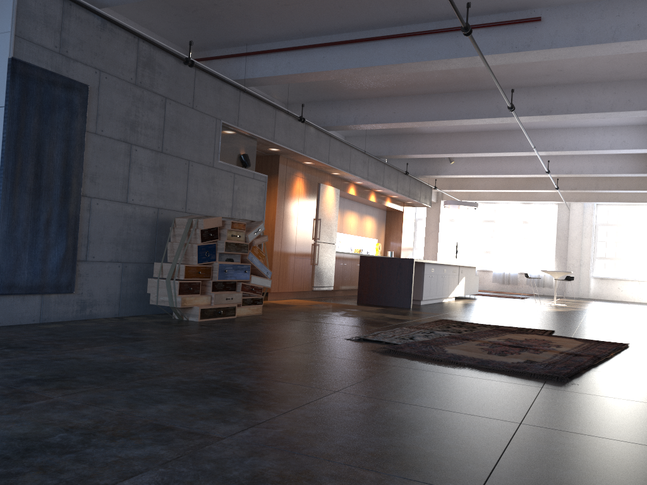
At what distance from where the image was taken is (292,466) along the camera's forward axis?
85.5 inches

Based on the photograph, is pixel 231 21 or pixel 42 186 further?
pixel 231 21

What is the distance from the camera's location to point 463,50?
7026mm

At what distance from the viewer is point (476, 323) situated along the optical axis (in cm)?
838

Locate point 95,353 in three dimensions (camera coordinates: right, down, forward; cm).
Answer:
(-189, 74, 418)

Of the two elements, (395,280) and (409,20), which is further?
(395,280)

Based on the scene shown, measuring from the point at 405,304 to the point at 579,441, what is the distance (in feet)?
26.5

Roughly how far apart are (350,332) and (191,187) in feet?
9.84

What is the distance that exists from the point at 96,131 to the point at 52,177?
781 mm

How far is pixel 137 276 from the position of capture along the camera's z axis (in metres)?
6.75

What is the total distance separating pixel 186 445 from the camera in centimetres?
233

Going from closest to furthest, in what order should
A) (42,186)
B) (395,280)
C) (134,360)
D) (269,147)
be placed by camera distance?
(134,360)
(42,186)
(269,147)
(395,280)

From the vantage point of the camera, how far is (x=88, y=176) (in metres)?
6.04

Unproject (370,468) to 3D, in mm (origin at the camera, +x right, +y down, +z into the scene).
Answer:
(92, 842, 2198)

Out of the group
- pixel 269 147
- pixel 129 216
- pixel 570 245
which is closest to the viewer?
pixel 129 216

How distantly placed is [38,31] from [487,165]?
12.2m

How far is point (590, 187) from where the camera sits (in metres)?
17.0

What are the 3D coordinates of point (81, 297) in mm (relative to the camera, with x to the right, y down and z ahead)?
(-2868, 458, 6045)

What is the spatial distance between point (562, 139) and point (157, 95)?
338 inches

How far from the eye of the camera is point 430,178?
62.8ft

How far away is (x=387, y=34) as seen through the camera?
7.47 m

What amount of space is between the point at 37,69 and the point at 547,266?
67.6 ft

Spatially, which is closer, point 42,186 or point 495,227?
point 42,186
